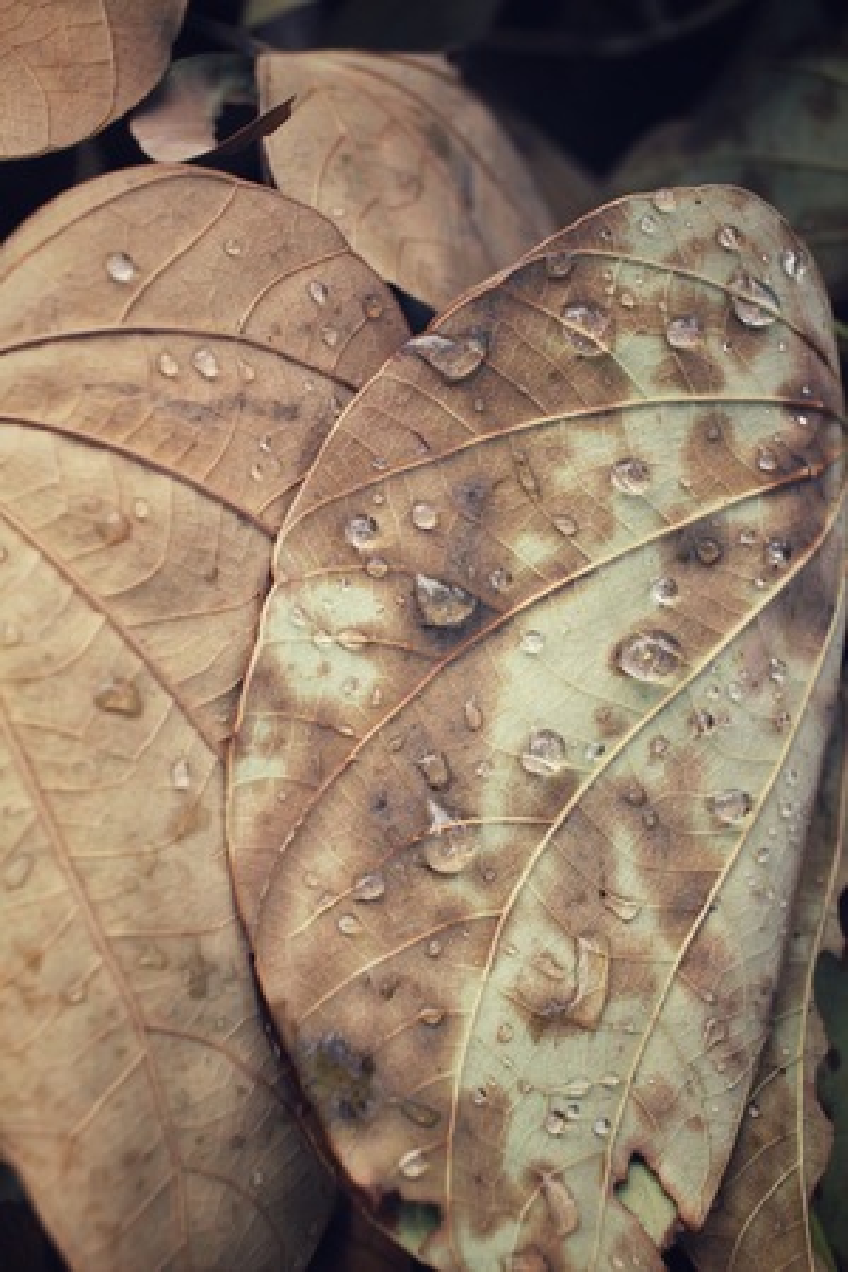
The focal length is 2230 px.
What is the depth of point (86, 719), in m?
0.176
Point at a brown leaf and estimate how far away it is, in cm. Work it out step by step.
Position in the image: (402, 165)
Edges: (261, 57), (515, 255)
Span in the image = √((515 − 261)² + (255 − 57)²) = 322 px
True span ≈ 3.1 cm
Depth = focal length × true span / span in the image = 2230 × 3.1 / 322 = 21.5 cm
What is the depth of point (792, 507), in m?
0.198
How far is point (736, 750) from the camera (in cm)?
19.1
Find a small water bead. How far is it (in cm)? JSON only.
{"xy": [450, 351], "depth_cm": 18.6}
